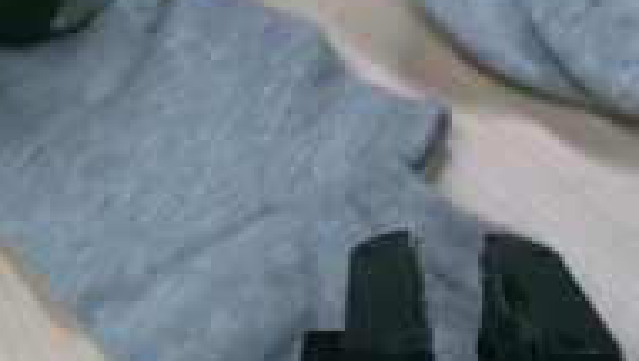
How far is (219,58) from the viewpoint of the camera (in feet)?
0.567

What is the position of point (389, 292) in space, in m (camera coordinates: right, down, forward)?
(0.008, 0.012, 0.078)

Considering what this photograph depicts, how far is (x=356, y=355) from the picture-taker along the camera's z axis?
0.069m

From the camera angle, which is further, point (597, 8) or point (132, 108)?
point (132, 108)

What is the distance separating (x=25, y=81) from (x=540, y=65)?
11.5cm

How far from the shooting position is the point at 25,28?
15.3cm

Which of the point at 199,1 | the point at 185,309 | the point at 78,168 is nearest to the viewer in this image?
the point at 185,309

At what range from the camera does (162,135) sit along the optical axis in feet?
0.539

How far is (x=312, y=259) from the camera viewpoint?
5.30 inches

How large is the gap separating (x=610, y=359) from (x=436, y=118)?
0.294 ft

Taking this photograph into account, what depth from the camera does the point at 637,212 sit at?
0.449ft

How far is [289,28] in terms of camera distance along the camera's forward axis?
0.164 meters

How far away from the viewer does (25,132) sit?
168 mm

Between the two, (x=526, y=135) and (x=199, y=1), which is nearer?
(x=526, y=135)

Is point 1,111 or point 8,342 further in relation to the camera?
point 1,111

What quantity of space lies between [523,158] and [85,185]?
0.304 ft

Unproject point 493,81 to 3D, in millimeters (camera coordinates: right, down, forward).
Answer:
(38, -22, 159)

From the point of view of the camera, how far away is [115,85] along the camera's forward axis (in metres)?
0.173

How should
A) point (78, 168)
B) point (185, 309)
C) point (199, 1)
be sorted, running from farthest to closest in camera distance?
1. point (199, 1)
2. point (78, 168)
3. point (185, 309)

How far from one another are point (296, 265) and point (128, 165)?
4.9cm

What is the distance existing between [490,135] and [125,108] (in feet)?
0.266

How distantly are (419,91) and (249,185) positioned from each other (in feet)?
0.140

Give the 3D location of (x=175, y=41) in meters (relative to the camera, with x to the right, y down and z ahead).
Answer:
(-0.033, -0.032, 0.179)
